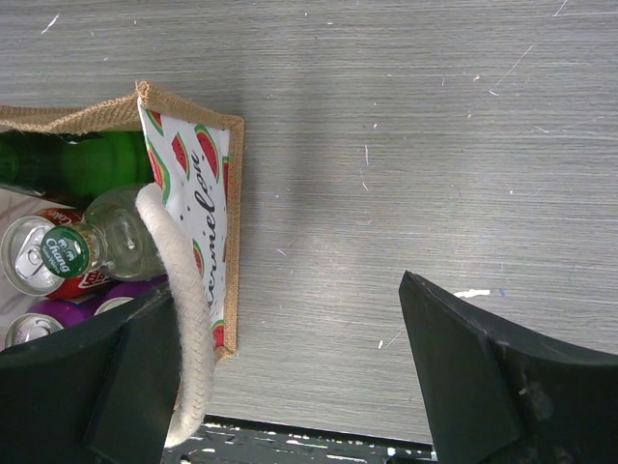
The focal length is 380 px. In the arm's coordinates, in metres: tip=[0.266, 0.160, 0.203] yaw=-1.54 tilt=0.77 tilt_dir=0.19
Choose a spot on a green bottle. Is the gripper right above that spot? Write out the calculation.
Green bottle: at (65, 169)
Going straight down, the gripper lands at: (334, 231)
Error right in the picture ≈ -0.154 m
Error up in the picture ≈ 0.049 m
Picture right, in the arm's axes = (cos(yaw), sin(yaw)) = (cos(-1.54), sin(-1.54)) = (0.031, -1.000)
Picture up, in the arm's axes = (-sin(yaw), cos(yaw)) = (1.000, 0.031)
Move = error right × picture right + error up × picture up = -0.154 × (0.031, -1.000) + 0.049 × (1.000, 0.031) = (0.044, 0.156) m
New position = tip + move = (0.266, 0.160) + (0.044, 0.156) = (0.310, 0.316) m
Distance to move = √(0.044² + 0.156²) = 0.162 m
Lined up (within 0.02 m)? 0.162 ≥ 0.02, so no
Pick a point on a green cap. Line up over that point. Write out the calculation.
Green cap: at (65, 255)
Going straight down, the gripper lands at: (334, 231)
Error right in the picture ≈ -0.122 m
Error up in the picture ≈ 0.004 m
Picture right, in the arm's axes = (cos(yaw), sin(yaw)) = (cos(-1.54), sin(-1.54)) = (0.031, -1.000)
Picture up, in the arm's axes = (-sin(yaw), cos(yaw)) = (1.000, 0.031)
Move = error right × picture right + error up × picture up = -0.122 × (0.031, -1.000) + 0.004 × (1.000, 0.031) = (0.000, 0.122) m
New position = tip + move = (0.266, 0.160) + (0.000, 0.122) = (0.266, 0.282) m
Distance to move = √(0.000² + 0.122²) = 0.122 m
Lined up before moving (within 0.02 m)? 0.122 ≥ 0.02, so no
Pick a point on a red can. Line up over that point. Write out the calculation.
Red can: at (29, 275)
Going straight down, the gripper lands at: (334, 231)
Error right in the picture ≈ -0.198 m
Error up in the picture ≈ -0.021 m
Picture right, in the arm's axes = (cos(yaw), sin(yaw)) = (cos(-1.54), sin(-1.54)) = (0.031, -1.000)
Picture up, in the arm's axes = (-sin(yaw), cos(yaw)) = (1.000, 0.031)
Move = error right × picture right + error up × picture up = -0.198 × (0.031, -1.000) + (-0.021) × (1.000, 0.031) = (-0.027, 0.197) m
New position = tip + move = (0.266, 0.160) + (-0.027, 0.197) = (0.239, 0.357) m
Distance to move = √((-0.027)² + 0.197²) = 0.199 m
Lined up before moving (within 0.02 m)? 0.199 ≥ 0.02, so no
